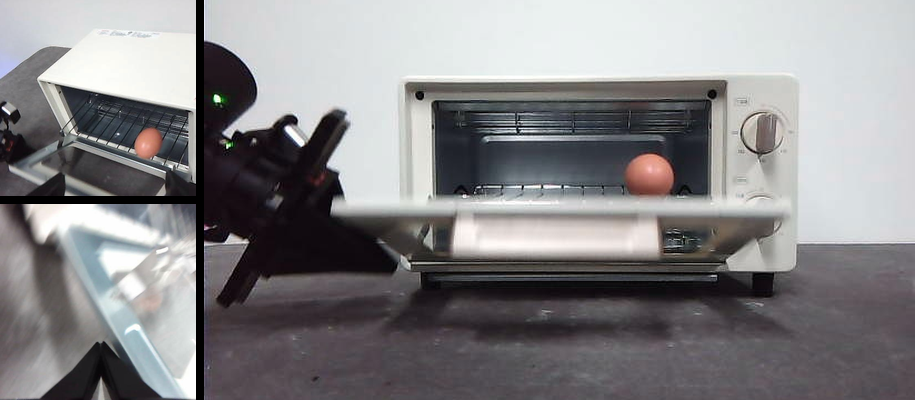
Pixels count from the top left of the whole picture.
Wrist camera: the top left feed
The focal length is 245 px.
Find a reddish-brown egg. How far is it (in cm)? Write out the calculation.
Location: (148, 142)
Edge pixels: (141, 157), (155, 128)
Span in pixels = √((155 - 141)² + (157 - 128)²) = 32 px
Actual span ≈ 5.9 cm
Distance from the camera = focal length × actual span / span in pixels = 245 × 5.9 / 32 = 45.2 cm
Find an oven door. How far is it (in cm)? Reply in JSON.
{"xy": [100, 181], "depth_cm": 50.9}
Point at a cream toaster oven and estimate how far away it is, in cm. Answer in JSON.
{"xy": [154, 61], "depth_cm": 42.4}
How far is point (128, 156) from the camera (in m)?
0.499
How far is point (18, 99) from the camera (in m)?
0.797
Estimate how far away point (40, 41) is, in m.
1.050
